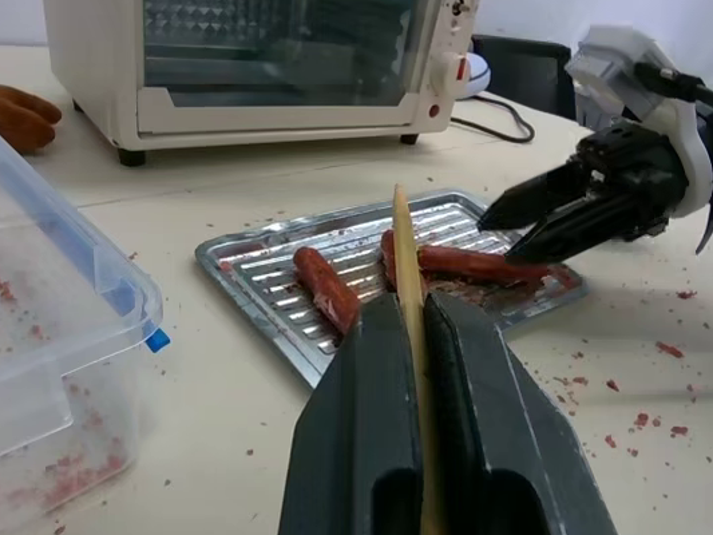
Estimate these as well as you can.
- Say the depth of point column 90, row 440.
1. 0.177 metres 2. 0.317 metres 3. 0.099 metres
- 1.
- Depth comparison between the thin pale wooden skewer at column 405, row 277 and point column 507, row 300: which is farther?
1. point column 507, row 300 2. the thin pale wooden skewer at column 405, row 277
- 1.
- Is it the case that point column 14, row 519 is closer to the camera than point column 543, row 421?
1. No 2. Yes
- 1.
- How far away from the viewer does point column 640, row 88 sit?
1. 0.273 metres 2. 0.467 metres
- 1.
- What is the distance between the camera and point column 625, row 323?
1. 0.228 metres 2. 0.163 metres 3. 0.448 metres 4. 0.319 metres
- 4.
